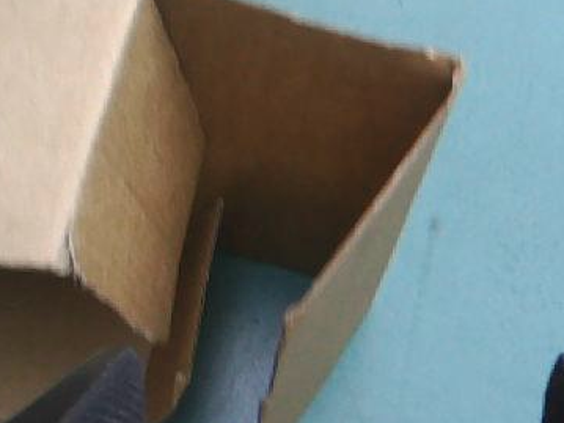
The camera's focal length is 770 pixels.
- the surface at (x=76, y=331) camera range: 0.388 m.
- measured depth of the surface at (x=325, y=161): 0.293 m.
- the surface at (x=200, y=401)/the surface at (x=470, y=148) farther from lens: The surface at (x=470, y=148).
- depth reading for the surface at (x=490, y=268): 0.417 m.
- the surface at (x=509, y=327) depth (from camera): 0.404 m.
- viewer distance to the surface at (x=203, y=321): 0.393 m.
